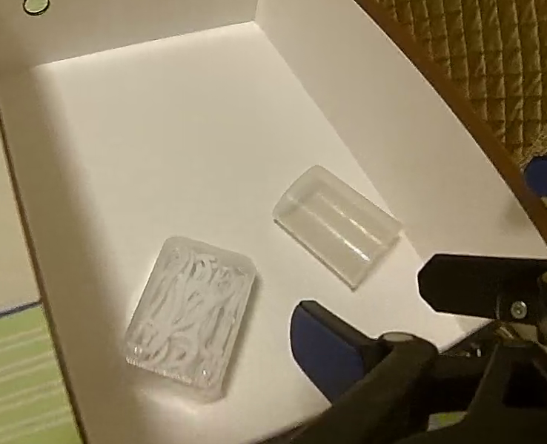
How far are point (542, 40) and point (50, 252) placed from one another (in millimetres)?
587

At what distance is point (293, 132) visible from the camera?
422 millimetres

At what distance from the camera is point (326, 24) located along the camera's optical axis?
1.295 ft

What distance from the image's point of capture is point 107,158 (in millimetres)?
371

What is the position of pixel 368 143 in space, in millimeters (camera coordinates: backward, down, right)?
(-399, -55, 70)

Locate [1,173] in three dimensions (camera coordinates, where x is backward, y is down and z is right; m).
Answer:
(-0.348, -0.032, -0.187)

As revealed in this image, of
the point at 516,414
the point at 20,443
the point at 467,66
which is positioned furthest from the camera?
the point at 467,66

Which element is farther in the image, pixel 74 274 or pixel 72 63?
pixel 72 63

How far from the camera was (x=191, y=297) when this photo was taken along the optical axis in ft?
1.002

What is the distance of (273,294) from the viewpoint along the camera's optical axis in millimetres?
344

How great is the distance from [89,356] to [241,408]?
0.092m

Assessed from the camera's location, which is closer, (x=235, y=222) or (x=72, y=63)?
(x=235, y=222)

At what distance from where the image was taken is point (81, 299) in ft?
1.023

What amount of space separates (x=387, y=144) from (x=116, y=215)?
19.1 cm

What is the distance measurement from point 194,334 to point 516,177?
0.197m

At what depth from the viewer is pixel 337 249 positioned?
0.358 metres

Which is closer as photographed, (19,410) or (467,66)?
(19,410)

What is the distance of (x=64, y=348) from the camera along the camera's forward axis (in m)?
0.294

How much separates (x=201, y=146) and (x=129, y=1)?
131 millimetres

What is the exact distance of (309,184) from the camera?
36.3cm

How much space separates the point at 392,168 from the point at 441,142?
0.189 feet

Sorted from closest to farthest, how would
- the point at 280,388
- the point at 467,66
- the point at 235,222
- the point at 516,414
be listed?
the point at 516,414, the point at 280,388, the point at 235,222, the point at 467,66

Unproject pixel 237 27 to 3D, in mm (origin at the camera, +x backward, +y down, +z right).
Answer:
(-475, -174, -28)
